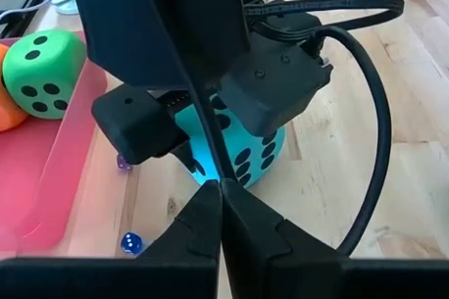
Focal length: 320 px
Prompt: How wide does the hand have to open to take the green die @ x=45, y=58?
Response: 8.0 cm

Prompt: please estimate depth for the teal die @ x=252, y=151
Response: 24.6 cm

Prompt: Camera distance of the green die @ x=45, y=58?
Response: 33.7 cm

